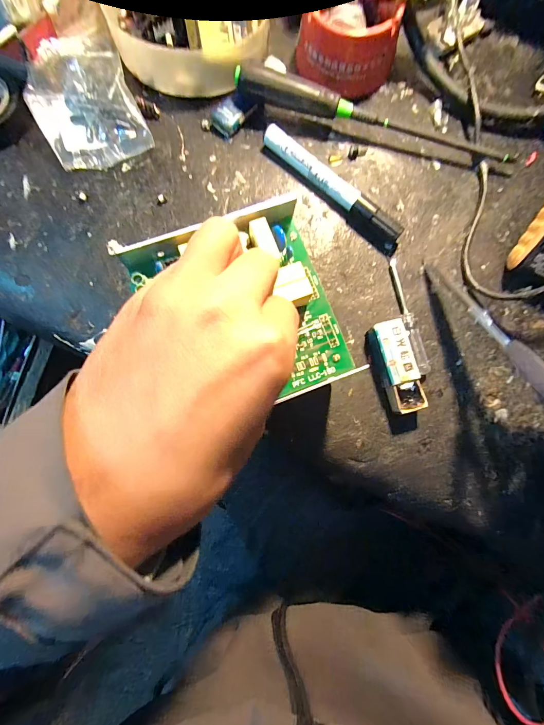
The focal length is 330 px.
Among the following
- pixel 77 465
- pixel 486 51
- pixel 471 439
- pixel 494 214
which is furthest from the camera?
pixel 486 51

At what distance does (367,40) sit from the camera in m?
0.266

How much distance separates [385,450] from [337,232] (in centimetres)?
17.9

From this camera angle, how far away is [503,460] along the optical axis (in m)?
0.251

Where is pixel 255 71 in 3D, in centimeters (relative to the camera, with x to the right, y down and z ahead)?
(-1.3, -23.1, 26.5)

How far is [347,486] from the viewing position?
1.244 feet

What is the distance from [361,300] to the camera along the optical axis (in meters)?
0.271

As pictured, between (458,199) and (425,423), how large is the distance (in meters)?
0.194

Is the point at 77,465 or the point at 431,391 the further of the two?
the point at 431,391

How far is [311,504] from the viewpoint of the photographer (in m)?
0.380

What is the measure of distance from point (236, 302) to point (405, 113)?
12.17 inches

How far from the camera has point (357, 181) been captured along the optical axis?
28.7 centimetres

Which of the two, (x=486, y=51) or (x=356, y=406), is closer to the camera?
(x=356, y=406)

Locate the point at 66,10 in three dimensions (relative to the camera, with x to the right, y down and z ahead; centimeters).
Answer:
(-16.0, -27.4, 26.0)

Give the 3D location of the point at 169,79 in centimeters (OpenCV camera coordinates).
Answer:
(-8.7, -23.9, 28.2)

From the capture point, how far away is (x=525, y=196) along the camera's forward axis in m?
0.288

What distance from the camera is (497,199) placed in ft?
0.942

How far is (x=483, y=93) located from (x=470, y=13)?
0.246ft

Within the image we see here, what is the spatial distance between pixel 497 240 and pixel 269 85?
0.226 metres

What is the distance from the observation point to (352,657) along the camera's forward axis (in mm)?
286

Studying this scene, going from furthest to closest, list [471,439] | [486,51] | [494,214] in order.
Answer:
[486,51], [494,214], [471,439]

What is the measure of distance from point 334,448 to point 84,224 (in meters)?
0.270

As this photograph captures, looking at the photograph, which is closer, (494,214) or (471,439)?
(471,439)
